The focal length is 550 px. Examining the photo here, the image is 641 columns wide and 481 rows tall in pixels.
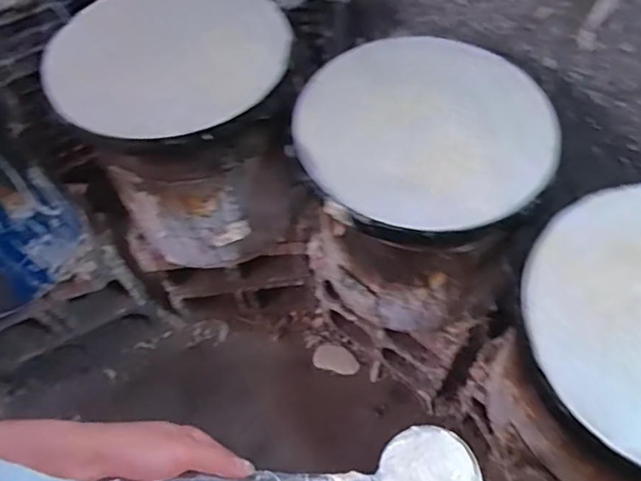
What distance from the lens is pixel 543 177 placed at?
0.760 m

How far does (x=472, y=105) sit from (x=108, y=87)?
1.913 ft

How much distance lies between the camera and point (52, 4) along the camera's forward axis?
4.084 ft

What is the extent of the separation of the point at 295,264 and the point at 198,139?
26.41 inches

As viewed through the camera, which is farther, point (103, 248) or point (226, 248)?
point (103, 248)

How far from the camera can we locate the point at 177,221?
104.0 centimetres

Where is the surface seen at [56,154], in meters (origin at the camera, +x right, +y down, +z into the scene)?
(-0.710, -0.231, 1.525)

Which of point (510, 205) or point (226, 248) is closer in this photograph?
point (510, 205)

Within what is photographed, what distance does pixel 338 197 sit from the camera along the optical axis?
81.1cm

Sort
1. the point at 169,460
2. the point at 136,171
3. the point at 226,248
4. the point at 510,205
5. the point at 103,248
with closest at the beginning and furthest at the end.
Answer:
the point at 169,460, the point at 510,205, the point at 136,171, the point at 226,248, the point at 103,248

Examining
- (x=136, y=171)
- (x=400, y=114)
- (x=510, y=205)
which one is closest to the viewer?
(x=510, y=205)

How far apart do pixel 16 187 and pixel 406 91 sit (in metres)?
0.718

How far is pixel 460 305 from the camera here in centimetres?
102.1

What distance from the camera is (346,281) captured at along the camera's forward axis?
0.978 meters

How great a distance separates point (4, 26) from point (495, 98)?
0.992 meters

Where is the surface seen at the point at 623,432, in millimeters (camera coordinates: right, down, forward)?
(327, 207, 575)

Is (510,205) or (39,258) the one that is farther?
(39,258)

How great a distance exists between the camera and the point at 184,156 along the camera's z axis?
0.886m

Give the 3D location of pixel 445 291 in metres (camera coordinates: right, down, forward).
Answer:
(0.215, 0.087, 0.933)

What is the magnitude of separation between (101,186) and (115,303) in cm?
37.4

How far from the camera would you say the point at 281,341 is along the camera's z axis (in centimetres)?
166.3

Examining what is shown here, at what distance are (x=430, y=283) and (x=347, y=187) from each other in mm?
222

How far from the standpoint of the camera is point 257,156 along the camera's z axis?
0.972 metres
